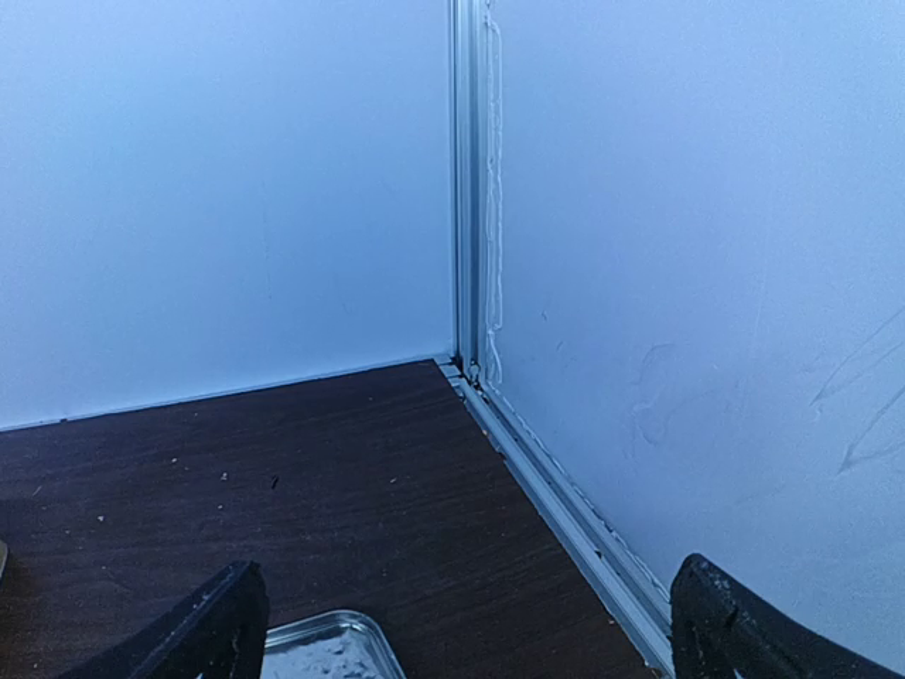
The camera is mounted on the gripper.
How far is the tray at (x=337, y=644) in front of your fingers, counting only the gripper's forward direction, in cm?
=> 7.1 cm.
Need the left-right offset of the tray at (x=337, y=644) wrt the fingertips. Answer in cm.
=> Left 6.9 cm.
